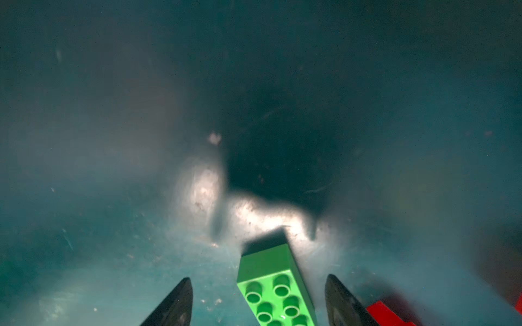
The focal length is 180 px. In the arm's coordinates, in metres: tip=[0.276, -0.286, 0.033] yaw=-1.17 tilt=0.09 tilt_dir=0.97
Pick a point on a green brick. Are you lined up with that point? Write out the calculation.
Green brick: pixel (270, 284)
Going straight down, the gripper lands at: (256, 267)
Gap right in the picture ≈ 0.008 m
Gap up in the picture ≈ -0.006 m
Picture right, in the arm's axes = (cos(yaw), sin(yaw)) = (cos(-1.17), sin(-1.17)) = (0.390, -0.921)
Picture up, in the arm's axes = (-sin(yaw), cos(yaw)) = (0.921, 0.390)
Move = gap right × picture right + gap up × picture up = 0.008 × (0.390, -0.921) + (-0.006) × (0.921, 0.390) = (-0.002, -0.010) m
New position = tip + move = (0.276, -0.286) + (-0.002, -0.010) = (0.274, -0.296) m
Length of the move = √((-0.002)² + (-0.010)²) = 0.010 m
Lined up (within 0.02 m)? 0.010 < 0.02, so yes
